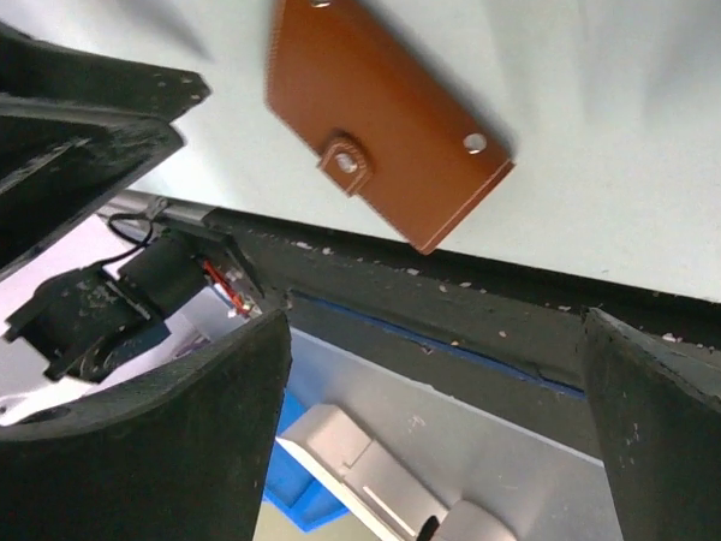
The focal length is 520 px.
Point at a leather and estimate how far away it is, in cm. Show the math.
Location: (355, 96)
Endpoints: (273, 19), (468, 212)
Apparent size = √((468 − 273)² + (212 − 19)²) = 274 px
Physical size ≈ 10.4 cm
Distance = focal length × physical size ÷ apparent size = 520 × 10.4 ÷ 274 = 19.7 cm
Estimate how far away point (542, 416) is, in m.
0.297
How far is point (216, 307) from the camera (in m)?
0.616
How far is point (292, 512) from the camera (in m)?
0.679
